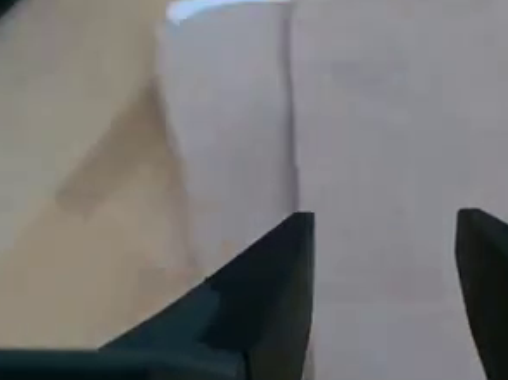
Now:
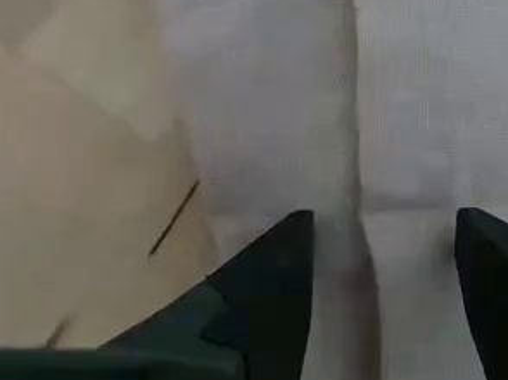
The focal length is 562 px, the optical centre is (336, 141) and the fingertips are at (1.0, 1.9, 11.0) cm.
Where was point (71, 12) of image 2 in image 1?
[125, 191]
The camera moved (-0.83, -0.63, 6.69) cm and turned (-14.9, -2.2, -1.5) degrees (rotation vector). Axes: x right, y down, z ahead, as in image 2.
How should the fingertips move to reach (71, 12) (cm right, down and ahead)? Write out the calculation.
In image 1: (125, 191)
Lens distortion: small
Without the rotation = (125, 191) rotated by (14.9, 2.2, 1.5) degrees = (148, 39)
Parallax in x = 148 − 71 = 77 px
Pixels from centre = 148 − 336 = -188 px
Depth = (focal length × move right − pixels from centre × move ahead) ÷ parallax = (562 × (-0.83) − (-188) × 6.69) ÷ 77 = (-466.46 − (-1257.72)) ÷ 77 = 791.26 ÷ 77 = 10.3 cm
Right of the camera = (x − centre x) × depth ÷ focal length = (71 − 336) × 10.3 ÷ 562 = -4.9 cm
Down from the camera = (y − centre y) × depth ÷ focal length = (12 − 141) × 10.3 ÷ 562 = -2.4 cm
From the fingertips = (right, down, depth) − fingertips = (-4.9, -2.4, 10.3) − (1.0, 1.9, 11.0) = (-5.9, -4.3, -0.7) cm
Between the fingers? no
